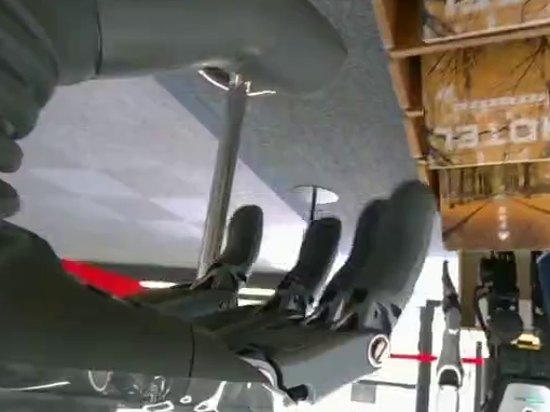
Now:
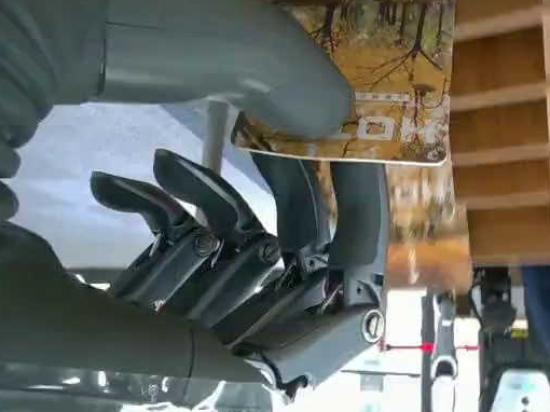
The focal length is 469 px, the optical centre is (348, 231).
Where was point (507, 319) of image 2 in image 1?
[514, 331]
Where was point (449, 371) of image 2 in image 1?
[453, 381]
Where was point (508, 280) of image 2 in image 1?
[516, 293]
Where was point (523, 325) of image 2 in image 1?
[530, 337]
